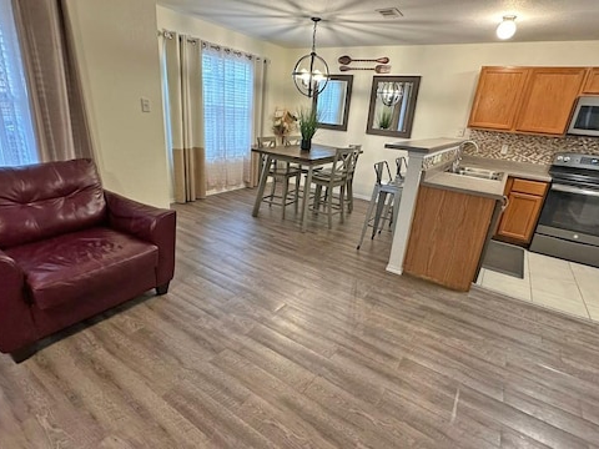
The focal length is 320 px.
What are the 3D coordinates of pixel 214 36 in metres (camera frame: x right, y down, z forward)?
(-1.14, -2.50, 4.28)

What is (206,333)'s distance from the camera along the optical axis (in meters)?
1.99

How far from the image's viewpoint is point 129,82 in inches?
110

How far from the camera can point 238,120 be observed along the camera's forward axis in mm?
4995

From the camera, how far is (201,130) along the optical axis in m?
4.43

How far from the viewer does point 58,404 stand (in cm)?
147

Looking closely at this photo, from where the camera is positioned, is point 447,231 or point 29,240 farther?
point 447,231

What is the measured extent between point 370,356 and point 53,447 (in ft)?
5.04

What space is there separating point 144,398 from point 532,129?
4.36 meters

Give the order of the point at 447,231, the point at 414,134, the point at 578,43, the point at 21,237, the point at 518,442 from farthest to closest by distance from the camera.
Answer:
1. the point at 414,134
2. the point at 578,43
3. the point at 447,231
4. the point at 21,237
5. the point at 518,442

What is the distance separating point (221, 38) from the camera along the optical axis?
14.4 ft

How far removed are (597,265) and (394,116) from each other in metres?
3.01

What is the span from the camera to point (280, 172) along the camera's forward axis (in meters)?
4.15

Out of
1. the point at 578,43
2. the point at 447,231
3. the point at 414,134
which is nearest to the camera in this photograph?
the point at 447,231

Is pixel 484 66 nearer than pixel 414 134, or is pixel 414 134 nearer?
pixel 484 66

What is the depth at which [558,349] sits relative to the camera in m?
2.08

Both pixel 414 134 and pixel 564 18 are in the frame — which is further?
pixel 414 134

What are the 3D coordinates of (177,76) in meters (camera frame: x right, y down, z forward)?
(-1.50, -1.82, 3.97)

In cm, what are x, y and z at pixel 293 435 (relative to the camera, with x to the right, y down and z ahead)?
(-2, 92, 140)

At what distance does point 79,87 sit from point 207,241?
5.44 ft

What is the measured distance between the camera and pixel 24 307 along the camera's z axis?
1.62 m

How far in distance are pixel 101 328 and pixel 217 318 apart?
68 centimetres

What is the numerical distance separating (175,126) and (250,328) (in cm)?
314
